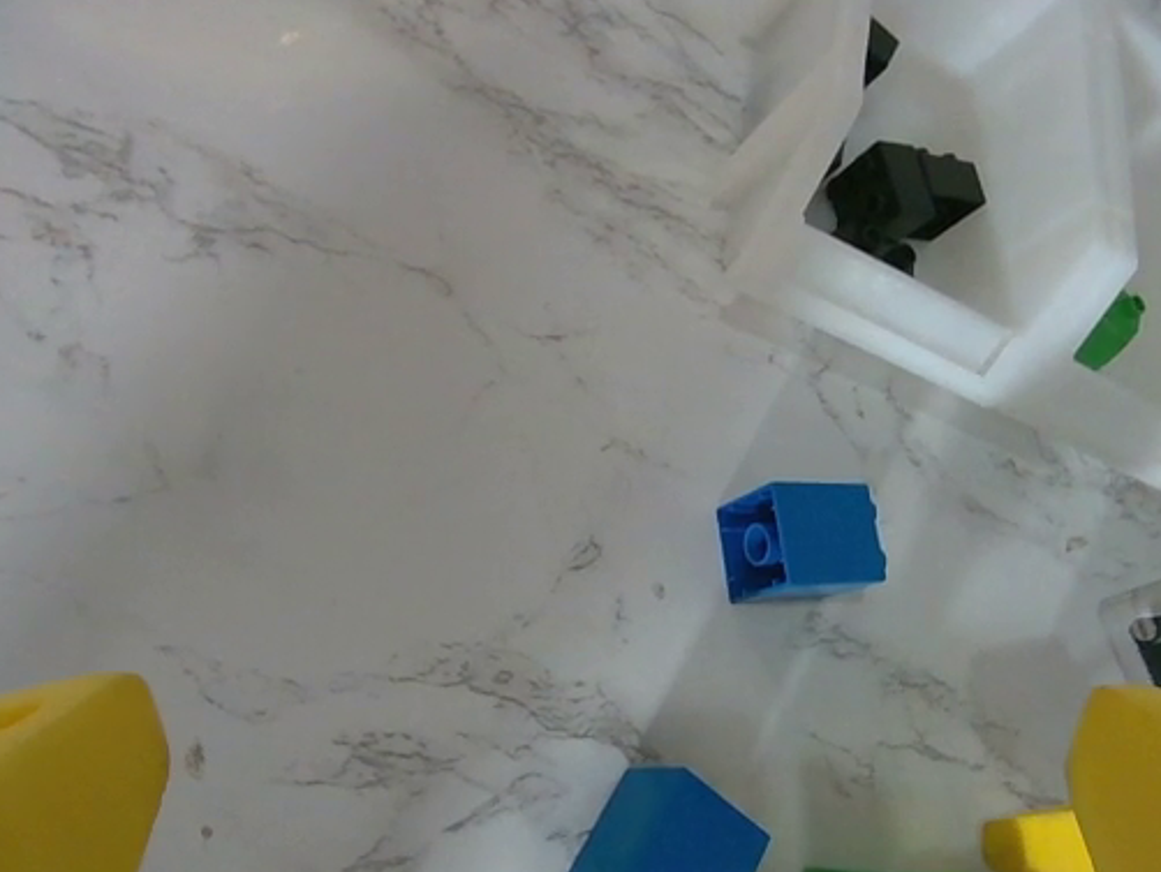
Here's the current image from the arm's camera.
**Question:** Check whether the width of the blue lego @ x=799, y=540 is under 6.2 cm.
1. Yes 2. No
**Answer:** 1. Yes

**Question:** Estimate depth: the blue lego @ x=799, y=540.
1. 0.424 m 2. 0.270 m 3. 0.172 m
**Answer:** 2. 0.270 m

